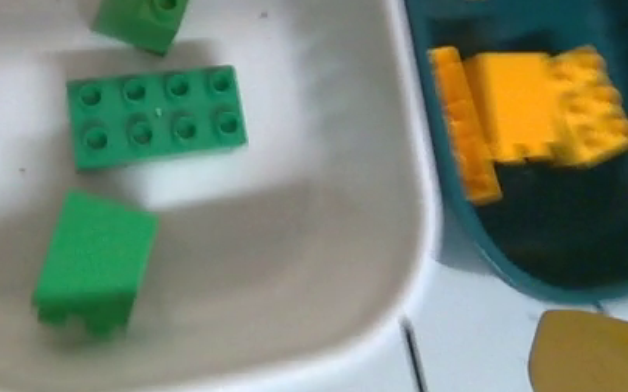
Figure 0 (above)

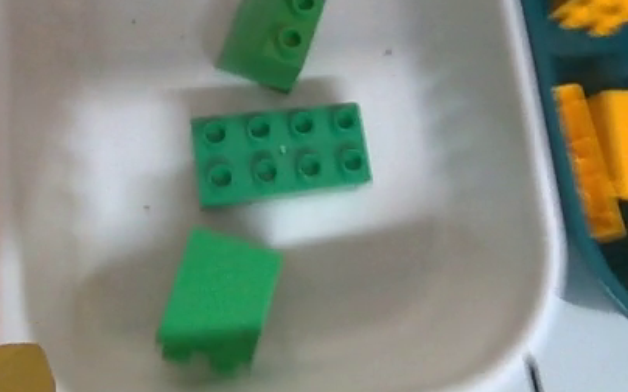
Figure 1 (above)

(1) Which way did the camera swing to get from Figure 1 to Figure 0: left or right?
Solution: right
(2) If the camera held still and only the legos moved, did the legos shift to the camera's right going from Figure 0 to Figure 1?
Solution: yes
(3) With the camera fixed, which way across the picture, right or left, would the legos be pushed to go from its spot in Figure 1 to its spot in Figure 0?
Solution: left
